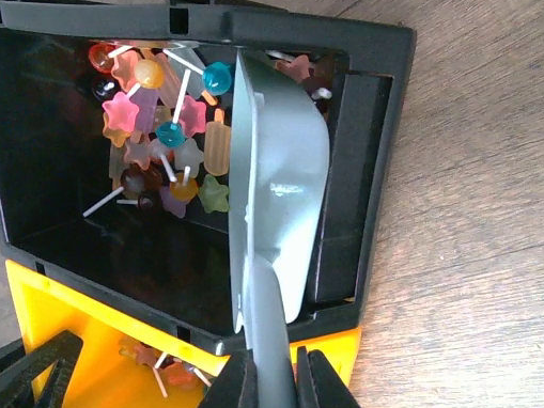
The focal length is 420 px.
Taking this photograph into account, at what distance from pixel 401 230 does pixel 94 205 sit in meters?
0.170

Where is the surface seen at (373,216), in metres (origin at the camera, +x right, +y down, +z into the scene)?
(0.037, 0.005, 0.153)

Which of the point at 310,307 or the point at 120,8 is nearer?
the point at 120,8

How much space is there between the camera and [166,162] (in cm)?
22.3

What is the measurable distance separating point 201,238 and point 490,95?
0.149 metres

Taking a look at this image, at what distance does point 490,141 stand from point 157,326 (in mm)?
152

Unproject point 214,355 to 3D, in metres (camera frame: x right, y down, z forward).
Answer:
(-0.022, 0.057, 0.155)

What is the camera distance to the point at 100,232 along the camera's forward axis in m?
0.221

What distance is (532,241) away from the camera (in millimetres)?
166

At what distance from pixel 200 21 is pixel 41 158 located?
0.135 m

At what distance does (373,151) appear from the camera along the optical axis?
0.472 feet

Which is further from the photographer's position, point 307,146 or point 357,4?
point 357,4

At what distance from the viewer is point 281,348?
0.282 feet

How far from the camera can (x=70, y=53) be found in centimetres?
21.1

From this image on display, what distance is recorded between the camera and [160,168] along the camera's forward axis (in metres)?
0.232

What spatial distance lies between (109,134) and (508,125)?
7.57 inches

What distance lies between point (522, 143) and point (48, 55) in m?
0.213

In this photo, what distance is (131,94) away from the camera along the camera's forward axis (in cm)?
21.6

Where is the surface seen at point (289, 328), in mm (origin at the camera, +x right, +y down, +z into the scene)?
(7, 48, 157)

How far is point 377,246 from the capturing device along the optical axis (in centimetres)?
19.9

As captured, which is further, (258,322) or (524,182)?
(524,182)

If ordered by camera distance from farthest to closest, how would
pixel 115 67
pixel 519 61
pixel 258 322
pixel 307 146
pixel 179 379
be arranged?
pixel 179 379
pixel 115 67
pixel 519 61
pixel 307 146
pixel 258 322

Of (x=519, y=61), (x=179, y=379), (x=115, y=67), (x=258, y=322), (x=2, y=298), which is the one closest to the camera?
(x=258, y=322)
